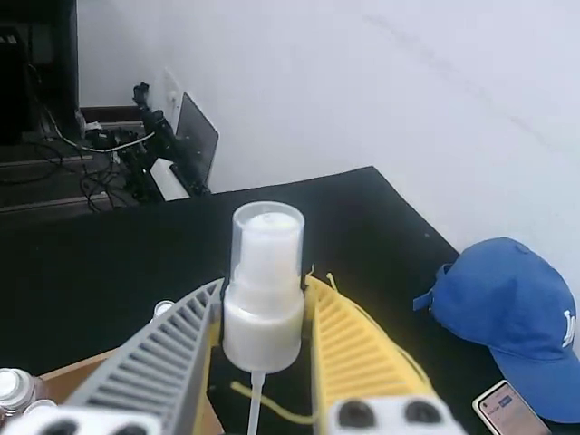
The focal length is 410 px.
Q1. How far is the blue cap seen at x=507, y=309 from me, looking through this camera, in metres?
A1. 0.519 metres

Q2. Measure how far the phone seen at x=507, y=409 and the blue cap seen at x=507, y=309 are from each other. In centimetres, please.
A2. 11.9 centimetres

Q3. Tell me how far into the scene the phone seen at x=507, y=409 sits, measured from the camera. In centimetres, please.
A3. 50.0 centimetres

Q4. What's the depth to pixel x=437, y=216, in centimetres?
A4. 74.7 centimetres

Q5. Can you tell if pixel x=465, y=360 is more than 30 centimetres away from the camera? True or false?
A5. True

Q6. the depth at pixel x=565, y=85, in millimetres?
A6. 545 millimetres

